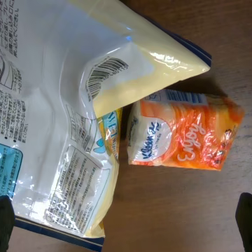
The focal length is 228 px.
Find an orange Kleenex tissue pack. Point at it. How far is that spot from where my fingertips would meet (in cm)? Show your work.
Where the fingertips would meet: pixel (124, 207), depth ≈ 9.5 cm
Orange Kleenex tissue pack: pixel (182, 133), depth ≈ 15.7 cm
Ahead = object depth - fingertip depth = 15.7 - 9.5 = 6.2 cm
Right of the fingertips ≈ 3.9 cm
Down from the fingertips ≈ -2.9 cm
Straight-line distance = √(ahead² + right² + down²) = √(6.2² + 3.9² + (-2.9)²) = 7.9 cm
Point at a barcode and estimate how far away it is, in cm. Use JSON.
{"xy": [108, 73], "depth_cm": 11.0}
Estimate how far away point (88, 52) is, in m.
0.095
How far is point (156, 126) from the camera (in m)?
0.150
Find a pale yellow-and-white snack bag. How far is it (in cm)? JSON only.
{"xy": [36, 133], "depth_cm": 15.4}
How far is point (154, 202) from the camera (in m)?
0.232
